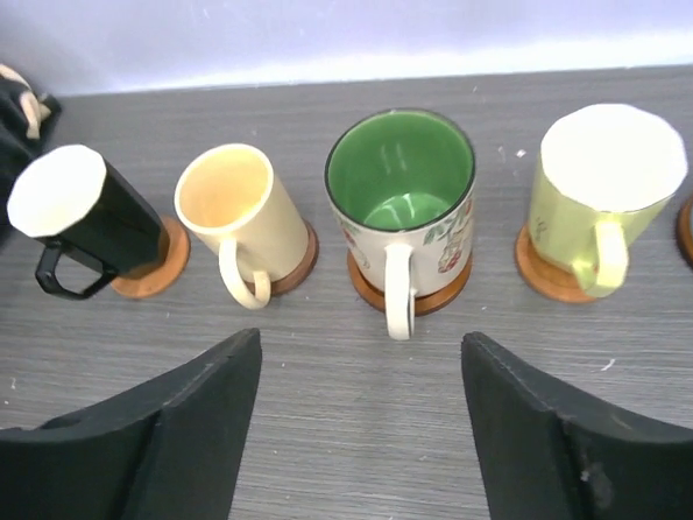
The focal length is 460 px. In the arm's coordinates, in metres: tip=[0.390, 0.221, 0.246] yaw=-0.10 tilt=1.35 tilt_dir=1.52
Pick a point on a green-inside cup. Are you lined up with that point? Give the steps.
Green-inside cup: pixel (402, 174)
Going straight down, the gripper lands at: (418, 441)
Offset right in the picture ≈ 0.003 m
Offset up in the picture ≈ 0.193 m
Picture right, in the arm's axes = (cos(yaw), sin(yaw)) = (cos(-0.10), sin(-0.10)) = (0.995, -0.100)
Picture up, in the arm's axes = (-sin(yaw), cos(yaw)) = (0.100, 0.995)
Move = offset right × picture right + offset up × picture up = 0.003 × (0.995, -0.100) + 0.193 × (0.100, 0.995) = (0.022, 0.192) m
New position = tip + move = (0.390, 0.221) + (0.022, 0.192) = (0.412, 0.413) m
Distance to move = √(0.022² + 0.192²) = 0.193 m
Lined up (within 0.02 m)? 0.193 ≥ 0.02, so no
